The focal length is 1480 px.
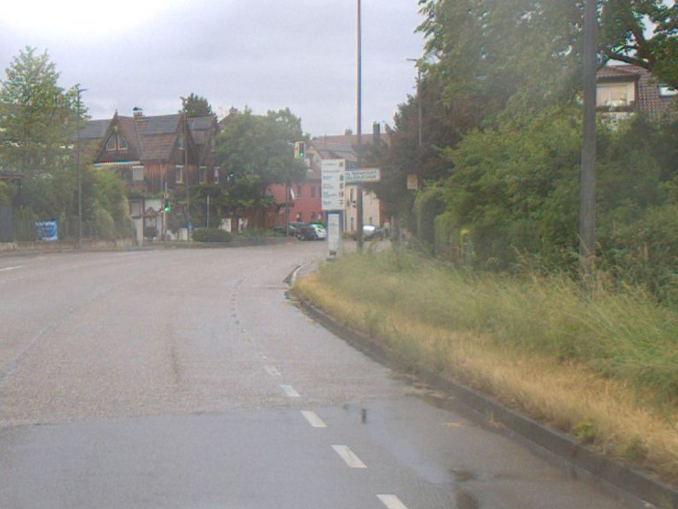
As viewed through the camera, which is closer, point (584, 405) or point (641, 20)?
point (584, 405)

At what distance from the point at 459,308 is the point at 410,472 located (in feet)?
31.4

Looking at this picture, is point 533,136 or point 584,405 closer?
point 584,405

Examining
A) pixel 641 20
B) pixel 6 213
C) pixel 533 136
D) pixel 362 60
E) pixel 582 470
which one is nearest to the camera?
pixel 582 470

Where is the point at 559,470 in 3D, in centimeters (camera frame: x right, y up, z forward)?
(144, -135, 1008)

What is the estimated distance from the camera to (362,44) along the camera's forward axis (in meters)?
41.7

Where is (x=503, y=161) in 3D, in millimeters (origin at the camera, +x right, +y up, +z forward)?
(3855, 2089, 35806)

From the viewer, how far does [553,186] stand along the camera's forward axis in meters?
31.9

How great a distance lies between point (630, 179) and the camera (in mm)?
27785

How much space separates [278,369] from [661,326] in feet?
18.8

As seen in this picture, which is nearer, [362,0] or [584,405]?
[584,405]

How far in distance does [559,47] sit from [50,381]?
13.8 metres

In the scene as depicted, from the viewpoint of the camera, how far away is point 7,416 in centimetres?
1175

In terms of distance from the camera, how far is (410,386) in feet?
48.5

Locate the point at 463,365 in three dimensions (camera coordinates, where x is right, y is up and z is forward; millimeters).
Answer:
(1161, -1000, 14332)

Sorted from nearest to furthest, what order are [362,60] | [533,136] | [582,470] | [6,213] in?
[582,470] < [533,136] < [362,60] < [6,213]

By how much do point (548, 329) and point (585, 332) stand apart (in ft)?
4.81

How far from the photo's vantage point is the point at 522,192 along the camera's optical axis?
3553 centimetres

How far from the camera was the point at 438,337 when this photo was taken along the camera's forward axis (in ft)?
55.6

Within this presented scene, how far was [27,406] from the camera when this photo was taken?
1239 centimetres

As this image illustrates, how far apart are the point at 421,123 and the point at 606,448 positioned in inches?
2198

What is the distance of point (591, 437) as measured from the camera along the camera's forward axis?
1023 centimetres

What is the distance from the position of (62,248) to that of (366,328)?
193 feet
